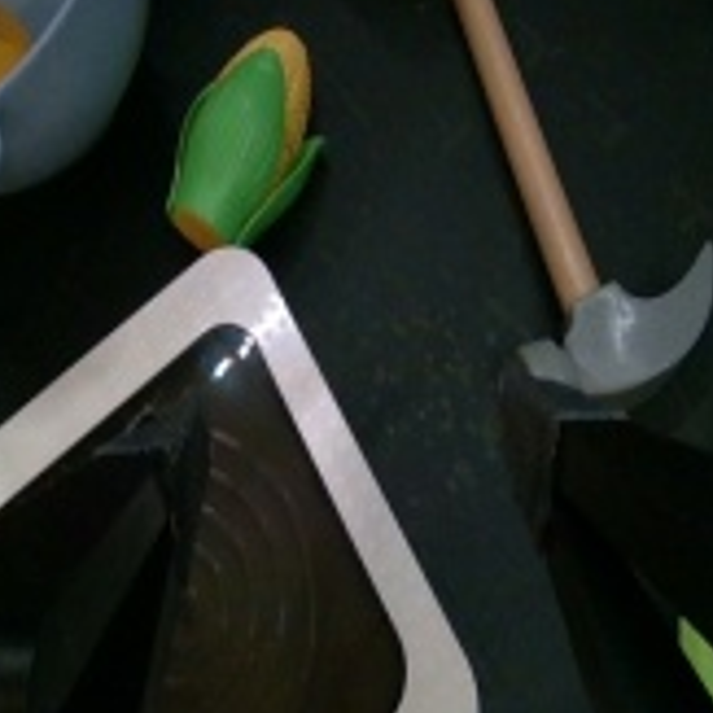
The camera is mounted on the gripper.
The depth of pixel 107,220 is 11.6 inches.
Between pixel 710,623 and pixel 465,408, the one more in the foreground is pixel 710,623.
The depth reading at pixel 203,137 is 10.2 inches.
